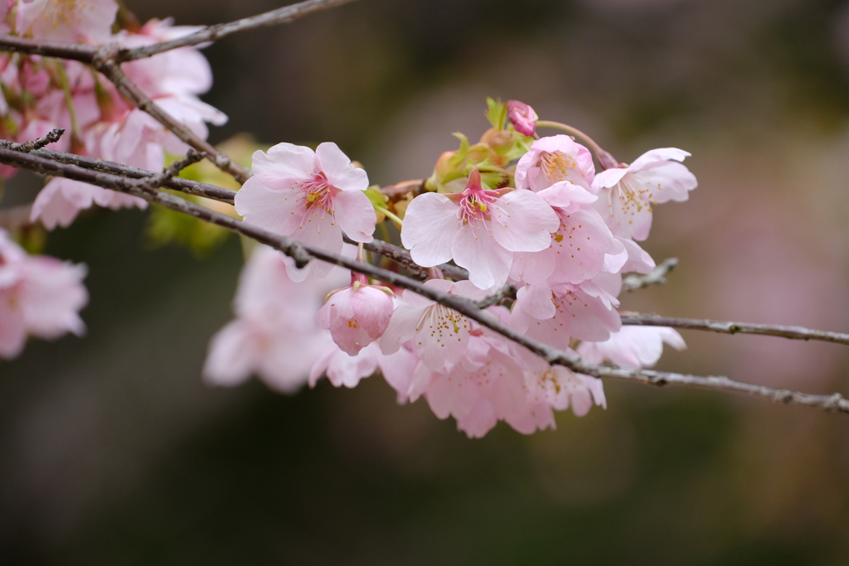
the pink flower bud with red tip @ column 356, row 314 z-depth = 13.8 centimetres
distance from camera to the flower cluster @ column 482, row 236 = 14.2 centimetres
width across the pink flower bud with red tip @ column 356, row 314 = 1.5 centimetres
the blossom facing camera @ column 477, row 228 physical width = 3.4 centimetres
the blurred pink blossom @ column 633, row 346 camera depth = 17.0 centimetres
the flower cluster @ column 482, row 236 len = 10.3 centimetres
